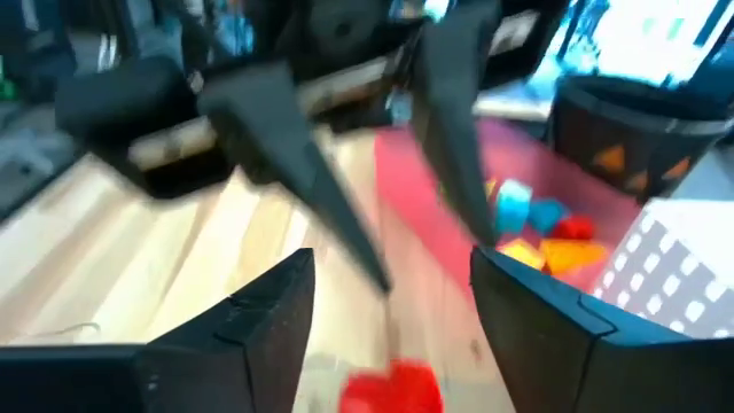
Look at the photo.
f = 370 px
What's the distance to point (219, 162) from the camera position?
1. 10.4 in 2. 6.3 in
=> 2
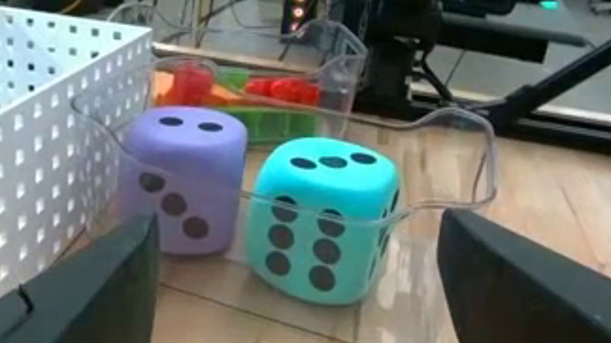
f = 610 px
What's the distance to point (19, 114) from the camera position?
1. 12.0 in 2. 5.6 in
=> 1
